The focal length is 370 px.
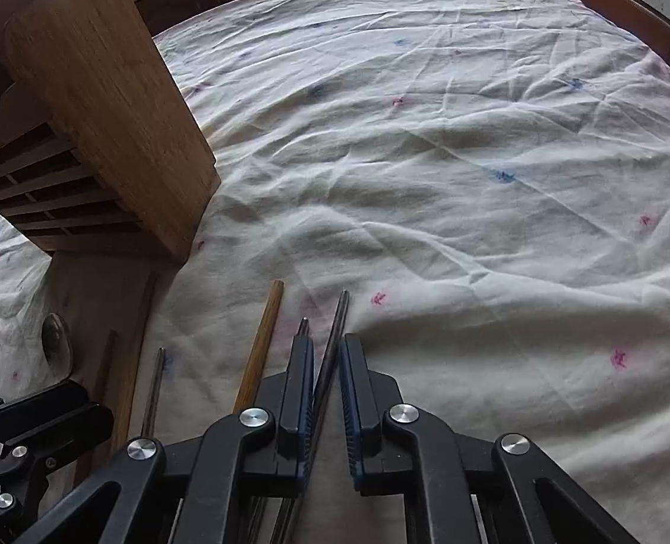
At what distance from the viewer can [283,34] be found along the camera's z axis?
0.934 ft

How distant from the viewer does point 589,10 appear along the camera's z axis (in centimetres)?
21.1

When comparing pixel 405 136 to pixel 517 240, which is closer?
pixel 517 240

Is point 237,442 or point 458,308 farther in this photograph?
point 458,308

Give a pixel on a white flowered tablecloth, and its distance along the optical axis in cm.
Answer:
[491, 140], 16.0 cm

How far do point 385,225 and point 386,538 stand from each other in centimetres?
11.9

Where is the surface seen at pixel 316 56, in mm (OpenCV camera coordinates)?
(-13, -164, 244)

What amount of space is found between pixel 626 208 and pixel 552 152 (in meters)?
0.046

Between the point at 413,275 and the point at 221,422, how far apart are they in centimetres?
8.8

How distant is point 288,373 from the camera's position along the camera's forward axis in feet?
0.333

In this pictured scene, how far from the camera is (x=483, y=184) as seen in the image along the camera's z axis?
5.86 inches

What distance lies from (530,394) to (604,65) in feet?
0.744

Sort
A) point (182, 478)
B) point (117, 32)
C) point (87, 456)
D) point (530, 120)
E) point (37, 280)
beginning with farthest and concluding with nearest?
point (37, 280), point (530, 120), point (87, 456), point (117, 32), point (182, 478)

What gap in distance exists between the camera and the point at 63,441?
4.01 inches

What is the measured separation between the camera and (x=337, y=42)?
250 mm

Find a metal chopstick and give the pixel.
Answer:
(340, 319)

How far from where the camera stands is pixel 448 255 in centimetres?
13.7

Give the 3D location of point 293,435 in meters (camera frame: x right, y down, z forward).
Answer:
(-0.009, 0.038, 0.078)

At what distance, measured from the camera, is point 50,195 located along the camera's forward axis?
0.136 meters
